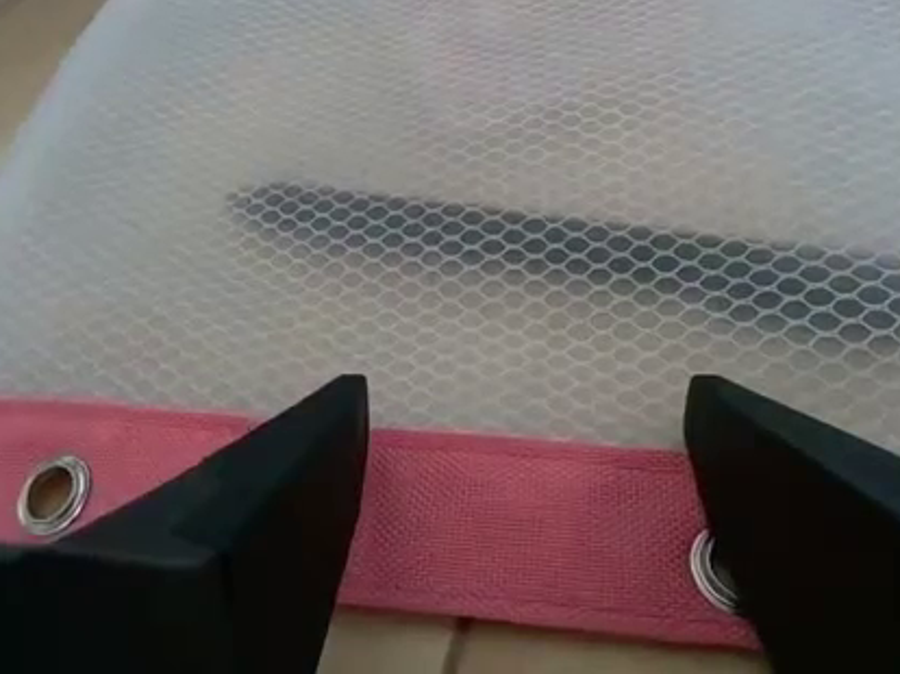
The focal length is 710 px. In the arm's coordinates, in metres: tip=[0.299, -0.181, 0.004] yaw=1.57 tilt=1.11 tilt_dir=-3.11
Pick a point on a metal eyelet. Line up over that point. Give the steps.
Metal eyelet: at (53, 498)
Spot straight below the gripper: (513, 438)
Offset right in the picture ≈ -0.080 m
Offset up in the picture ≈ -0.004 m
Picture right, in the arm's axes = (cos(yaw), sin(yaw)) = (cos(1.57), sin(1.57)) = (0.001, 1.000)
Picture up, in the arm's axes = (-sin(yaw), cos(yaw)) = (-1.000, 0.001)
Move = offset right * picture right + offset up * picture up = -0.080 * (0.001, 1.000) + (-0.004) * (-1.000, 0.001) = (0.004, -0.080) m
New position = tip + move = (0.299, -0.181) + (0.004, -0.080) = (0.303, -0.261) m
Length of the move = sqrt(0.004^2 + (-0.080)^2) = 0.080 m
Lined up before the move (within 0.02 m)? 0.080 >= 0.02, so no
